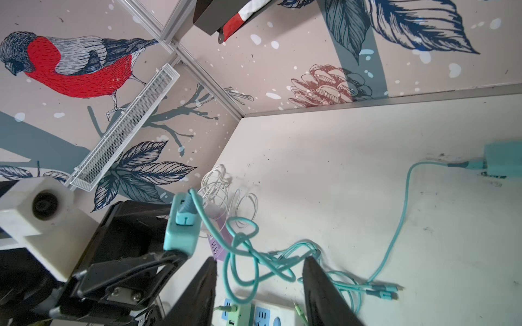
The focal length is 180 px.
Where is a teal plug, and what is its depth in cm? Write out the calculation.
Pixel: (183, 225)
Opposite edges: (168, 221), (200, 228)
Size in pixels = sqrt((200 - 168)^2 + (228 - 221)^2) = 33 px
Actual size: about 2.6 cm
Distance = focal length * actual size / size in pixels = 180 * 2.6 / 33 = 14.2 cm
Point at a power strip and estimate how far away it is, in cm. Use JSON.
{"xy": [270, 315], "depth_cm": 32.8}
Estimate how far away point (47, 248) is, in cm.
14.4
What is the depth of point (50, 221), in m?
0.140
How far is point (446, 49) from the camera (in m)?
0.333
